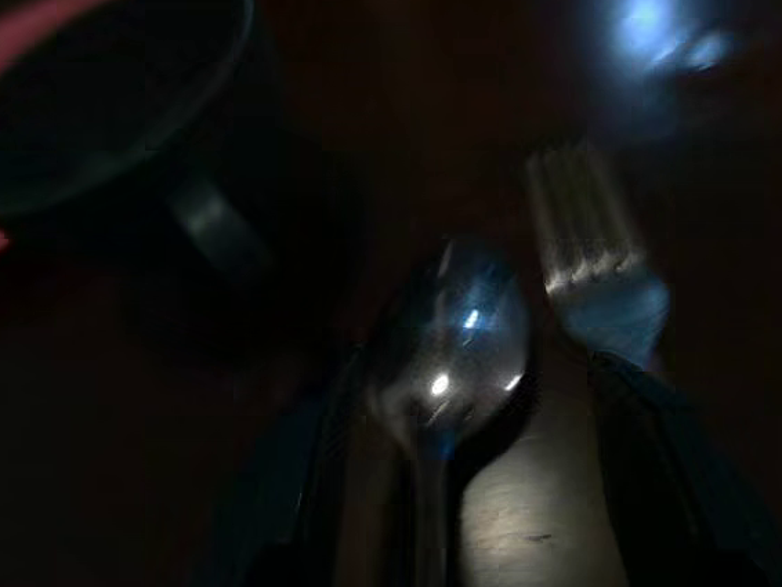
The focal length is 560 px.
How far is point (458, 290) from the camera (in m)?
0.125
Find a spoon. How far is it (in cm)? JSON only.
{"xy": [452, 333], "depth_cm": 12.0}
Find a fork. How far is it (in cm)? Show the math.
Location: (590, 250)
Opposite edges: (544, 282), (641, 237)
Size in the image = sqrt((641 - 544)^2 + (282 - 237)^2) = 107 px
Physical size: about 2.8 cm
Distance from the camera = focal length * physical size / size in the image = 560 * 2.8 / 107 = 14.7 cm
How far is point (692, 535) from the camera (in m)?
0.067
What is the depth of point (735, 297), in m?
0.133
